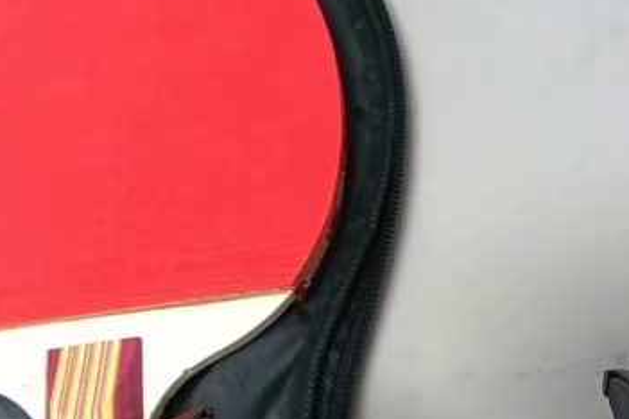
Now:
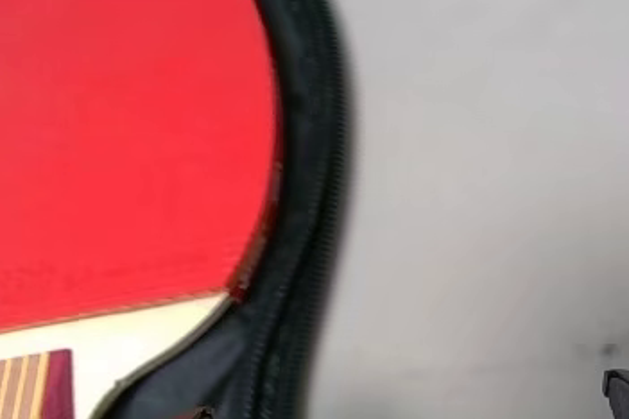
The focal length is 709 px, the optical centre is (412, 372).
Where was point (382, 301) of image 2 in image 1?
[435, 306]
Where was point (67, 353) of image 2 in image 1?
[138, 341]
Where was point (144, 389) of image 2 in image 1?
[208, 378]
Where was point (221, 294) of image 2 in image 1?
[286, 292]
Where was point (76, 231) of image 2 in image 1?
[149, 227]
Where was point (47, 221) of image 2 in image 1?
[121, 215]
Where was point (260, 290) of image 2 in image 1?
[322, 290]
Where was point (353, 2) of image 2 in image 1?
[416, 24]
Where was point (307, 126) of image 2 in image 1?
[370, 138]
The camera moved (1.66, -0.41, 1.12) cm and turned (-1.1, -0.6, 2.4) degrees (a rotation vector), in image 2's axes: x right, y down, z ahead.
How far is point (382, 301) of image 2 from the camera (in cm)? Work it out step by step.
Match in image 1: (435, 306)
Lens distortion: small
Without the rotation = (435, 306) rotated by (1.1, 0.6, -2.4) degrees = (439, 291)
Shift in x = 439 - 382 = 57 px
Pixels from centre = 439 - 412 = 27 px
Depth = (focal length · move right - pixels from centre · move ahead) / shift = (709 · 1.66 - 27 · 1.12) / 57 = (1176.94 - 30.24) / 57 = 1146.7 / 57 = 20.1 cm
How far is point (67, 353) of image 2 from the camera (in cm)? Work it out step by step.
Match in image 1: (138, 341)
Lens distortion: small
Without the rotation = (138, 341) rotated by (1.1, 0.6, -2.4) degrees = (145, 339)
Shift in x = 145 - 67 = 78 px
Pixels from centre = 145 - 412 = -267 px
Depth = (focal length · move right - pixels from centre · move ahead) / shift = (709 · 1.66 - (-267) · 1.12) / 78 = (1176.94 - (-299.04)) / 78 = 1475.98 / 78 = 18.9 cm
